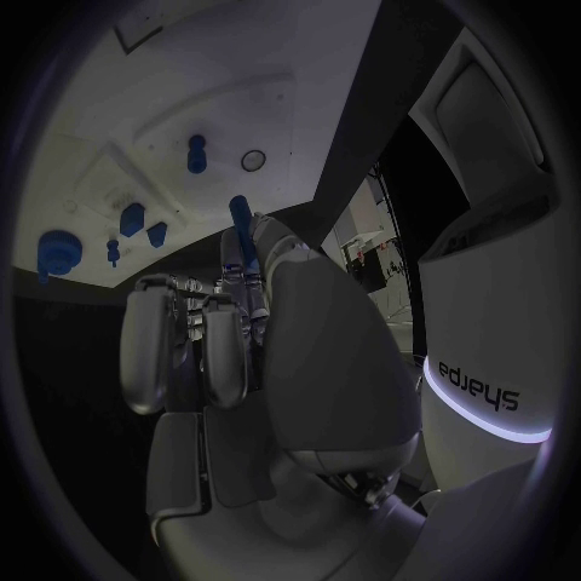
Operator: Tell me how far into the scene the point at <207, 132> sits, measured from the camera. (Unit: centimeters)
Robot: roughly 8.4 cm
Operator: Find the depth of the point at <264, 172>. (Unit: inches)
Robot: roughly 5.6 in
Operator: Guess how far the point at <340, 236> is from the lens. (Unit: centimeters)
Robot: roughly 146.6 cm
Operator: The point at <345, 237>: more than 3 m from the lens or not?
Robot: no
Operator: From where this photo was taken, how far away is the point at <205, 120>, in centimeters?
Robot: roughly 7.5 cm
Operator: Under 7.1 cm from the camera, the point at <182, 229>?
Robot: no
